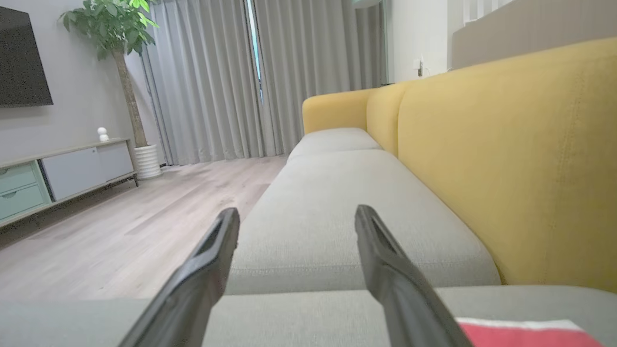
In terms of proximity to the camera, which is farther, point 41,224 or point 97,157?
point 97,157

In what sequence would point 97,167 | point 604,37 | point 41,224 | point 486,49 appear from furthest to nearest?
point 97,167 → point 41,224 → point 486,49 → point 604,37

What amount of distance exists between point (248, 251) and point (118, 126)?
3180mm

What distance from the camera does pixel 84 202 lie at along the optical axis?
2.440 metres

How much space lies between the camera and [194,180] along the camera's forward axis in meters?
2.807

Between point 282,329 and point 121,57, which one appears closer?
point 282,329

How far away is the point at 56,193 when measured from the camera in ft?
6.344

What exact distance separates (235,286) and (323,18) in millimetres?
3385

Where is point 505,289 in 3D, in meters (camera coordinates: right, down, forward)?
(0.272, 0.161, 0.399)

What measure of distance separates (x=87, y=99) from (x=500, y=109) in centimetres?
332.0

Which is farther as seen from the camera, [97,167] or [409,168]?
[97,167]

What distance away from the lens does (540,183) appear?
1.542 feet

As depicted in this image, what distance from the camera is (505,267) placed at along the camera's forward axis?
1.785 ft

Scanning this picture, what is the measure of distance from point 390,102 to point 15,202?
7.676 feet

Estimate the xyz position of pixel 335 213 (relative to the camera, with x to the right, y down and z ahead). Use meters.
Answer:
(0.064, 0.097, 0.699)

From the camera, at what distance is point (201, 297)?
7.2 centimetres

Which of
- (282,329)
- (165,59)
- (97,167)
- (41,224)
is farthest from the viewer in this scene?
(165,59)

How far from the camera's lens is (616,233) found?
17.00 inches

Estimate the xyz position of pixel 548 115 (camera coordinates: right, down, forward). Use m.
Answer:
(0.366, -0.088, 0.458)

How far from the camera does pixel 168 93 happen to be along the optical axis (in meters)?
3.625

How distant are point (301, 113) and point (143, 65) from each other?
2.038m

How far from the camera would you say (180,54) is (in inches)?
138.53

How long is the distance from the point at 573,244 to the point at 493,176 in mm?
179
